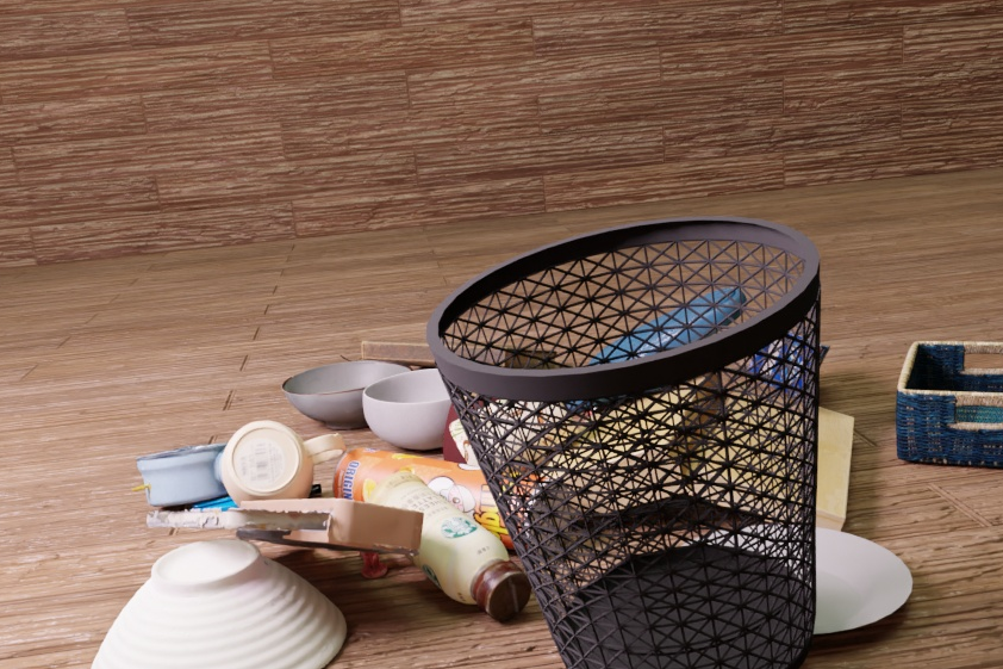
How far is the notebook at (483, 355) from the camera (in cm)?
137.4
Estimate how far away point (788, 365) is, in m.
1.110
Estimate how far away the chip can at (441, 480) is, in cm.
93.2
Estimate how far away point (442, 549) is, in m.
0.803
